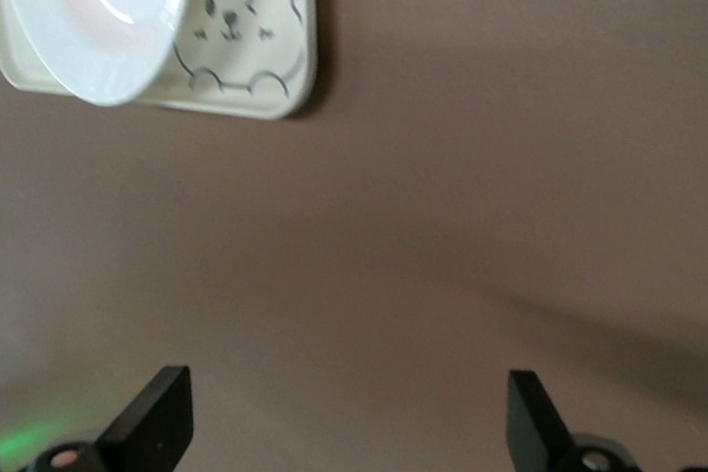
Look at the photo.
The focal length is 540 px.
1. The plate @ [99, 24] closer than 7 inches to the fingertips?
no
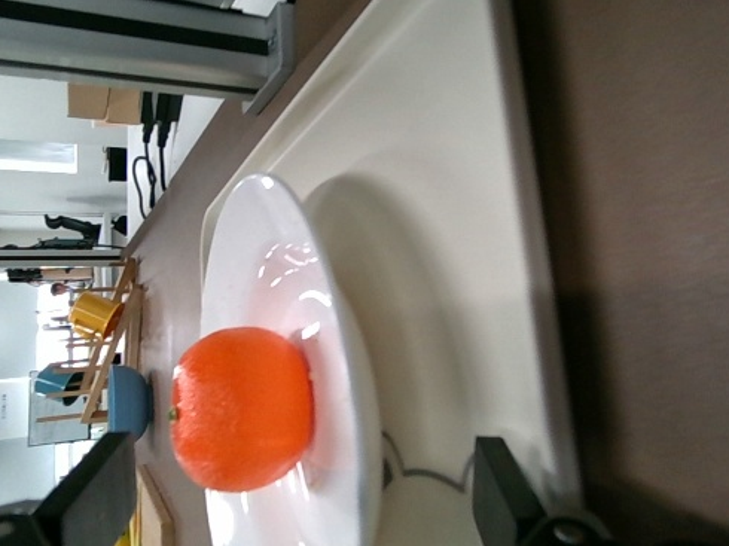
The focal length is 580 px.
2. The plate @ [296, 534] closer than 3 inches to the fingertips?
no
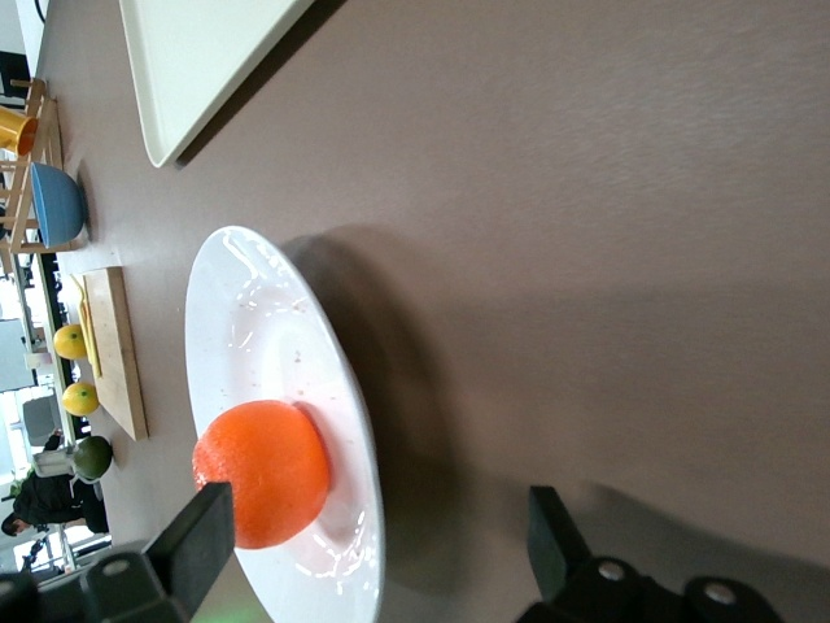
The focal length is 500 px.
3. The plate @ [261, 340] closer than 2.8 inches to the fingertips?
no
